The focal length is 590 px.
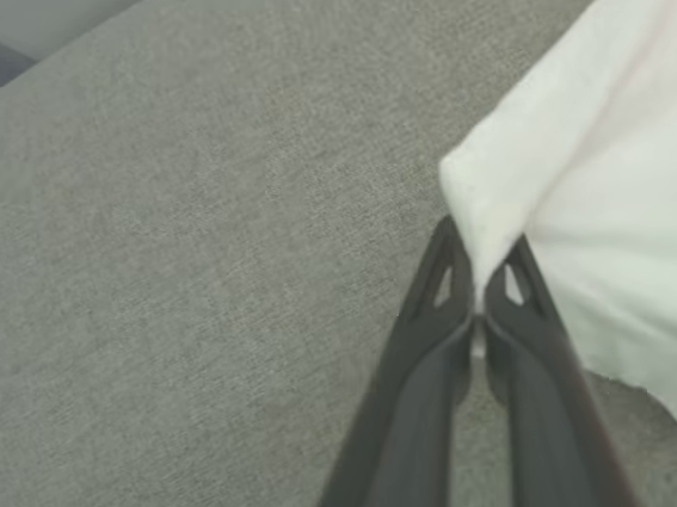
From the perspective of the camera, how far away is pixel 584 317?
0.12 metres

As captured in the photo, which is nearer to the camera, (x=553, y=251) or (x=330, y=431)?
(x=553, y=251)

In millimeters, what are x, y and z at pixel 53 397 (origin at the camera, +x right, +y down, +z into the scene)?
(-100, 50, 233)

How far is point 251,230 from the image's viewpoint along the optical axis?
21.3 cm

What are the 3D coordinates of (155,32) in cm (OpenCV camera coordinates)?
(-7.7, -9.5, 25.6)

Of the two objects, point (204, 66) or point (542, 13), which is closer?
point (542, 13)

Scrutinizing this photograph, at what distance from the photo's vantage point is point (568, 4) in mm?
186

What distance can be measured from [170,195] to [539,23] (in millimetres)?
149

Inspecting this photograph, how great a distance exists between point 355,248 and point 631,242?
0.10 m

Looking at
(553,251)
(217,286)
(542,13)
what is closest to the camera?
(553,251)

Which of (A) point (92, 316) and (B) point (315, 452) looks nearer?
(B) point (315, 452)

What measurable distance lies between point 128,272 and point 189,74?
80mm

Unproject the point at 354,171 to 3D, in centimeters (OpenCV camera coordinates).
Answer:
(0.5, -2.9, 20.4)

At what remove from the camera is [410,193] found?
0.637 ft

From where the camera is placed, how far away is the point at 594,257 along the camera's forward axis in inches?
4.46

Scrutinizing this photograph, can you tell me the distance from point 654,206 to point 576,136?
0.02 m

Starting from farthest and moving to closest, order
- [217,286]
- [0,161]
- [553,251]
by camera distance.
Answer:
[0,161]
[217,286]
[553,251]

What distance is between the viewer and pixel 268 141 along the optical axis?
0.22m

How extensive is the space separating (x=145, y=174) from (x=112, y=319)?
0.05m

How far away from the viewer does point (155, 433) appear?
21.5 cm

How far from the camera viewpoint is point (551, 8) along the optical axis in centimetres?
18.8

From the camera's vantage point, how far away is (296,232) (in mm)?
207

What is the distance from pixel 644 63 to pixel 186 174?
0.17m
